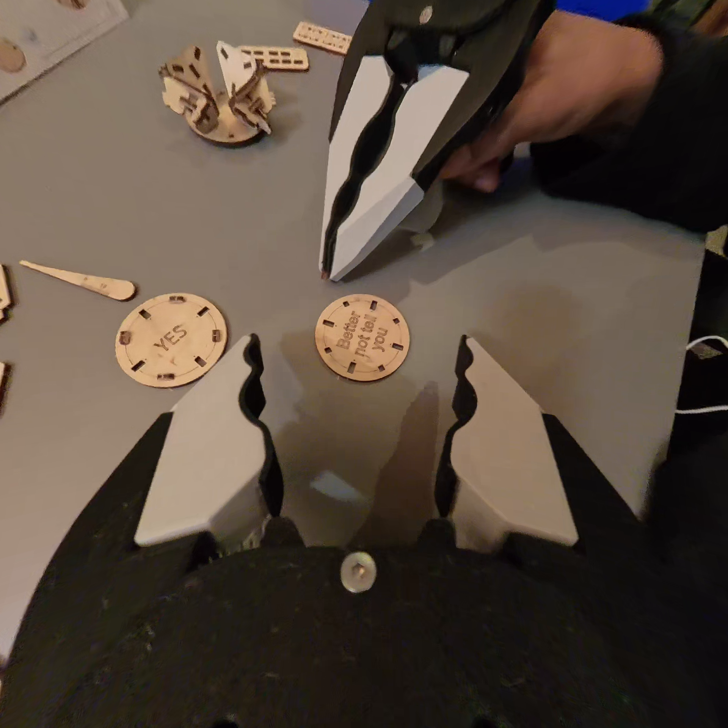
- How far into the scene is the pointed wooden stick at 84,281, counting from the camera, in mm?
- 163 millimeters
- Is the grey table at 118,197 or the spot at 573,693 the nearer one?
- The spot at 573,693
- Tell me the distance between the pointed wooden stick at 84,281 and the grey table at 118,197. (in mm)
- 62 millimeters
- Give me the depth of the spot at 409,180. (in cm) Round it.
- 13 centimeters
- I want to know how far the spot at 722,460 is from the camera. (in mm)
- 153 millimeters
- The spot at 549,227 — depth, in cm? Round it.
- 22 centimeters
